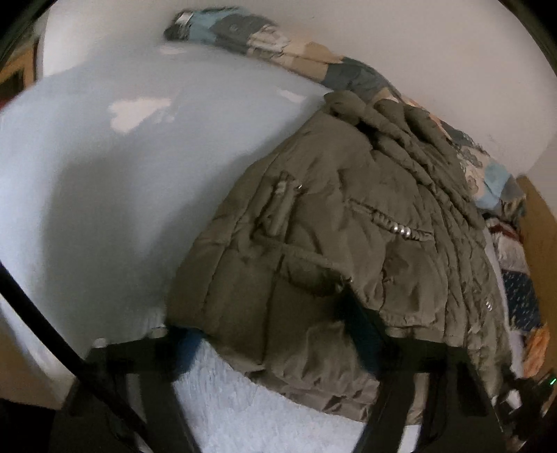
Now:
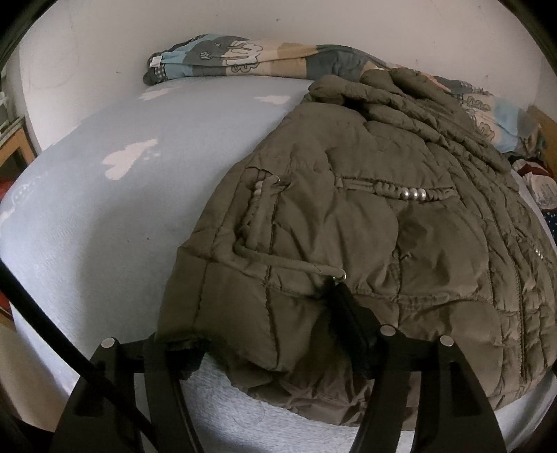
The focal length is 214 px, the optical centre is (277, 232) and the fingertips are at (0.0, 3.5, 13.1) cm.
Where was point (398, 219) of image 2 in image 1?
[386, 248]
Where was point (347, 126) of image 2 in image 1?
[358, 151]
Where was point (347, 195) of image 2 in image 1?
[353, 215]
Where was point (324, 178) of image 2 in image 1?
[335, 194]
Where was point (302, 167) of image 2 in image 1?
[318, 179]
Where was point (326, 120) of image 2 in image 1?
[341, 139]
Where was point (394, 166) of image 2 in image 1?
[391, 200]
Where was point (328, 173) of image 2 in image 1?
[338, 191]
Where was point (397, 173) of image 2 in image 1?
[392, 208]
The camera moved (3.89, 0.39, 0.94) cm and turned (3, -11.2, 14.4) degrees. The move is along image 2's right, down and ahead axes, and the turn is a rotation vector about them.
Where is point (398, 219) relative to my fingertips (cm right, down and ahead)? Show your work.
Match in image 1: (386, 248)
Lens distortion: noticeable, but triangulation still works here
Corrected for the turn = (386, 248) rotated by (-3, 11.2, -14.4) degrees = (447, 225)
Shift in x = 447 − 398 = 49 px
Pixels from centre = 447 − 277 = 170 px
Depth = (focal length × move right − pixels from centre × move ahead) / shift = (214 × 3.89 − 170 × 0.94) / 49 = (832.46 − 159.8) / 49 = 672.66 / 49 = 13.7 cm
Right of the camera ≈ 8.7 cm
Down from the camera ≈ -0.9 cm
Offset = (right, down, depth) − fingertips = (8.7, -0.9, 13.7) − (0.0, 3.5, 13.1) = (8.7, -4.4, 0.6) cm
Between the fingers? no
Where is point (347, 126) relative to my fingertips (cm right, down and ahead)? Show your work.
Match in image 1: (358, 151)
Lens distortion: too large to triangulate
Depth by eye ≈ 21.2 cm
Right of the camera ≈ 8.0 cm
Down from the camera ≈ -12.0 cm
Offset = (right, down, depth) − fingertips = (8.0, -12.0, 21.2) − (0.0, 3.5, 13.1) = (8.0, -15.5, 8.1) cm
Between the fingers? no
